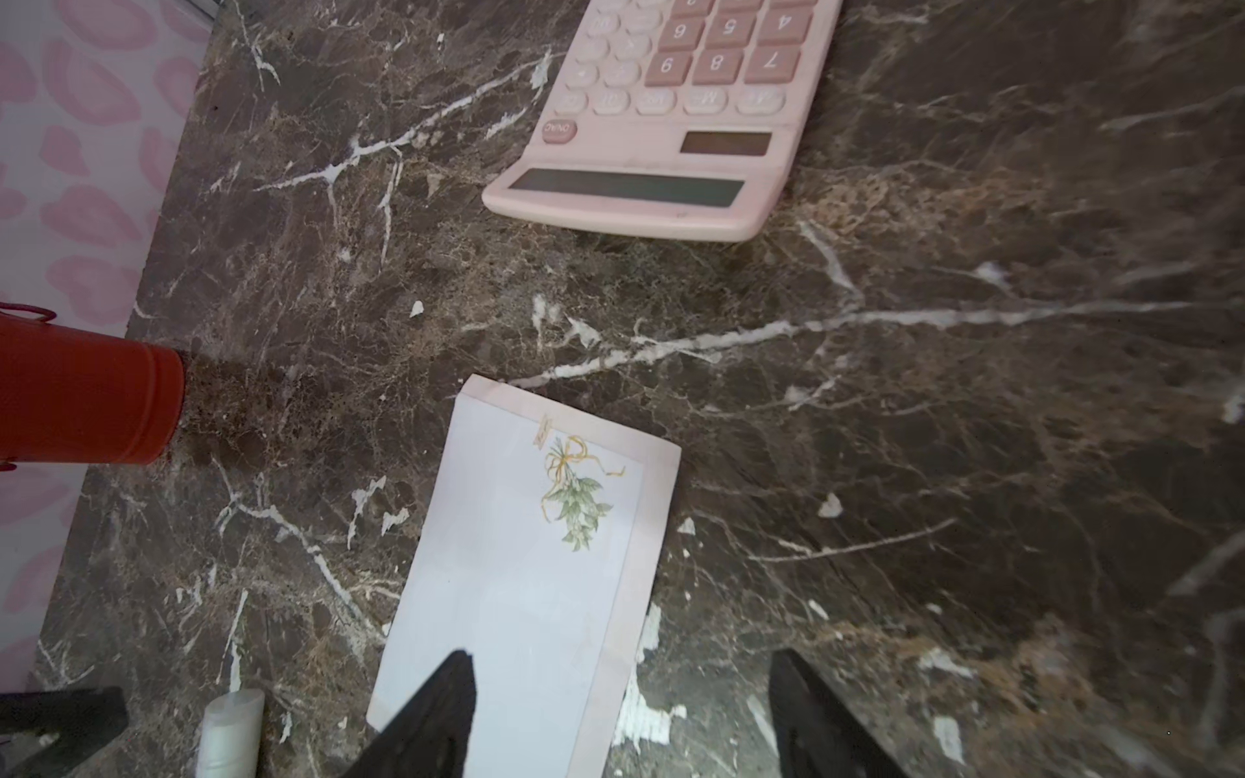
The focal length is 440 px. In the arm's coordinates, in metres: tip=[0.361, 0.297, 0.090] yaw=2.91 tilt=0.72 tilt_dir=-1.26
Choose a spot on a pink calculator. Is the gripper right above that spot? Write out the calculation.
Pink calculator: pixel (659, 133)
Spot straight below the gripper: (701, 557)
Gap right in the image ≈ -0.008 m
Gap up in the image ≈ 0.157 m
Image right, in the arm's axes = (cos(yaw), sin(yaw)) = (cos(2.91), sin(2.91)) = (-0.973, 0.230)
Image up, in the arm's axes = (-sin(yaw), cos(yaw)) = (-0.230, -0.973)
Move = gap right × image right + gap up × image up = -0.008 × (-0.973, 0.230) + 0.157 × (-0.230, -0.973) = (-0.028, -0.155) m
Target = tip + move = (0.361, 0.297) + (-0.028, -0.155) = (0.333, 0.142) m
Distance to move = √((-0.028)² + (-0.155)²) = 0.158 m
Lined up (within 0.02 m)? 0.158 ≥ 0.02, so no
